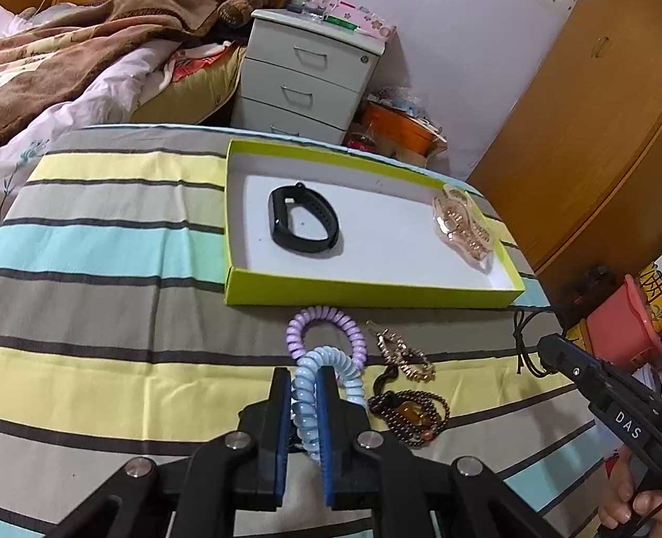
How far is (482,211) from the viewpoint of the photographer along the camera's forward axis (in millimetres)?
430

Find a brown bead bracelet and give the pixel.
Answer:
(411, 415)

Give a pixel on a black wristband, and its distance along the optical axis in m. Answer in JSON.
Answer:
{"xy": [304, 217], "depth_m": 0.271}

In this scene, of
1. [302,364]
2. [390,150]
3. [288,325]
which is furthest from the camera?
[390,150]

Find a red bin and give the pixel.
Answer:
(622, 320)

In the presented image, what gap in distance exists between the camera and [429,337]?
0.240 metres

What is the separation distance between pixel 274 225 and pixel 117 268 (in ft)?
0.378

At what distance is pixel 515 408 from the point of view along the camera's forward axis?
0.747 ft

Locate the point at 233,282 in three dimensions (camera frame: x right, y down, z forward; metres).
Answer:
(-0.055, 0.007, 0.179)

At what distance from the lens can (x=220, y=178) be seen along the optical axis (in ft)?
0.881

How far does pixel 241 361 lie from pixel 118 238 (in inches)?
4.96

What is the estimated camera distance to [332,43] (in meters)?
0.775

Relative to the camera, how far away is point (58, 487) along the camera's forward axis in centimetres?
8.8

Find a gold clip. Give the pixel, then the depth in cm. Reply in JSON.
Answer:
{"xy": [403, 352], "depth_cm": 22.2}

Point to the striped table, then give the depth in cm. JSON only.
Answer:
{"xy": [95, 310], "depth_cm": 15.6}

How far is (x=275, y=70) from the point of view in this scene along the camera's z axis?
2.805 feet

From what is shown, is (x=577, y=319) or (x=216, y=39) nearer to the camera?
(x=577, y=319)

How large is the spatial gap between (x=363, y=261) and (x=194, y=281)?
0.437 feet

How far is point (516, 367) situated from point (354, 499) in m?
0.266

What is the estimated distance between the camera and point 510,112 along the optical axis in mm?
1173

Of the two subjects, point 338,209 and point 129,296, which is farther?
point 338,209

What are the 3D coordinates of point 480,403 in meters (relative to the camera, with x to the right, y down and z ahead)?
(0.120, 0.102, 0.219)

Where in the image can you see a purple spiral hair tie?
[324, 327]
